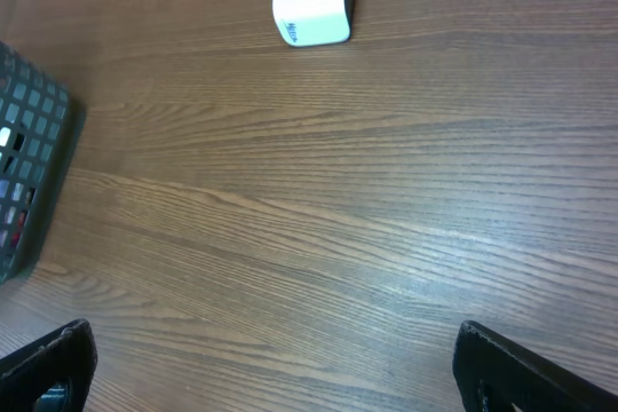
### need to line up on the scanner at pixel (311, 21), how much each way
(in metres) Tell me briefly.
Move 0.044 meters right and 0.087 meters up to align with the scanner at pixel (311, 21).

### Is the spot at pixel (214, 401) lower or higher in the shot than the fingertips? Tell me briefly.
The spot at pixel (214, 401) is lower in the shot.

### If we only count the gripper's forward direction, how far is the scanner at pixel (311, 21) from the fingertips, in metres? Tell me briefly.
Approx. 0.419 meters.

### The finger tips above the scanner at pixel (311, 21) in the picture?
No.

